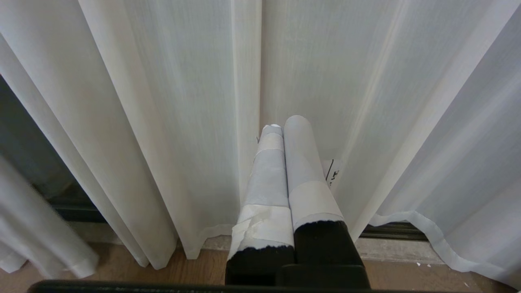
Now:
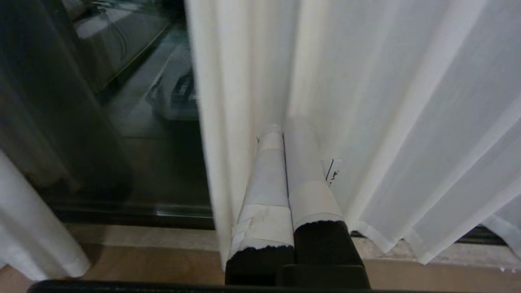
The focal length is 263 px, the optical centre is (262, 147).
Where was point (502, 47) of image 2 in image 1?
[320, 32]
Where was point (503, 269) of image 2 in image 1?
[419, 264]
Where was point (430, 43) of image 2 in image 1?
[232, 26]
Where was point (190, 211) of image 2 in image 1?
hidden
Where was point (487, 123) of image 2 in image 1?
[346, 113]
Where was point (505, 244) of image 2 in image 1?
[427, 240]
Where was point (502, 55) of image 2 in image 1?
[325, 41]
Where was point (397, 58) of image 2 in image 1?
[216, 43]
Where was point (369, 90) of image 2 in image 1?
[206, 77]
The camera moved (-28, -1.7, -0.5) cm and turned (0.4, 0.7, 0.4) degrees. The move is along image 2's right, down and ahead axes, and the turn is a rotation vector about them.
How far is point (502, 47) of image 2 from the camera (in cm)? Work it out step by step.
In image 1: (320, 32)
Lens distortion: small
Corrected for the turn = (320, 32) rotated by (-0.4, -0.7, -0.4) degrees = (316, 34)
Disparity in x = 316 - 502 = -186 px
Pixels from centre = 316 - 262 = 54 px
Depth = (focal length × move right - pixels from centre × move ahead) / disparity = (263 × (-28) - 54 × (-0.5)) / (-186) = (-7364 - (-27)) / (-186) = -7337 / (-186) = 39.4 cm
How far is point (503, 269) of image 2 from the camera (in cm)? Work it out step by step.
In image 1: (419, 264)
Lens distortion: small
Corrected for the turn = (419, 264) rotated by (-0.4, -0.7, -0.4) degrees = (416, 264)
Disparity in x = 416 - 503 = -87 px
Pixels from centre = 416 - 262 = 154 px
Depth = (focal length × move right - pixels from centre × move ahead) / disparity = (263 × (-28) - 154 × (-0.5)) / (-87) = (-7364 - (-77)) / (-87) = -7287 / (-87) = 83.8 cm
